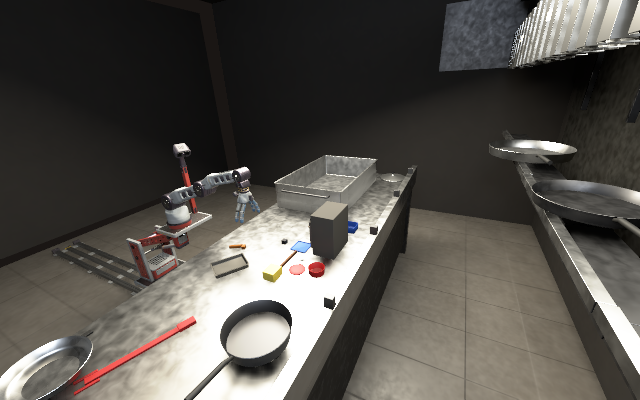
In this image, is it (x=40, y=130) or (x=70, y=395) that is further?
(x=40, y=130)

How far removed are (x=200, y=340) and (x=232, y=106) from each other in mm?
4684

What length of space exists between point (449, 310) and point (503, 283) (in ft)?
2.339

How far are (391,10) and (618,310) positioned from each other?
3.755m

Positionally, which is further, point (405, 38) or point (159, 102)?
point (159, 102)

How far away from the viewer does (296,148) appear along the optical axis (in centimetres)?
469.0

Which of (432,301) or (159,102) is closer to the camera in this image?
(432,301)

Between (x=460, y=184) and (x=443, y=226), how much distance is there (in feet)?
2.138

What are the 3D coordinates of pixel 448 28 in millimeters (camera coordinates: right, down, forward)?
(1506, -2009, 3129)

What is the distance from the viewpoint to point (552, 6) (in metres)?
1.354

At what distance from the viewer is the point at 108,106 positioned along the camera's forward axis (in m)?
4.080

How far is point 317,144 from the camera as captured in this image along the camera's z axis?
4474mm

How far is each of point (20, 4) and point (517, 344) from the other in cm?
613.2

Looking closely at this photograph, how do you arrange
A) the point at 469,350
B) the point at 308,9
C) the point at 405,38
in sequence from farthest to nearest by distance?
the point at 308,9, the point at 405,38, the point at 469,350

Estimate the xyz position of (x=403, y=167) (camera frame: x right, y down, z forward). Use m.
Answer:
(1.241, -0.483, 3.968)

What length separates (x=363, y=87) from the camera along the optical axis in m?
3.804

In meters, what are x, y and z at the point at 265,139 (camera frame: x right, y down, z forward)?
(-1.004, -1.115, 4.922)

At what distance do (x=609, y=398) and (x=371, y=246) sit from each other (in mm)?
1717

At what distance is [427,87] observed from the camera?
344.7cm

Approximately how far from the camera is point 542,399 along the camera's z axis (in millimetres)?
1616

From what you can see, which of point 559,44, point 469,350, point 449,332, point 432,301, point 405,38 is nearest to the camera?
point 559,44

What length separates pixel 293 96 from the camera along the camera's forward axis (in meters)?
4.347

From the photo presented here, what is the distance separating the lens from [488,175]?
3.505 m
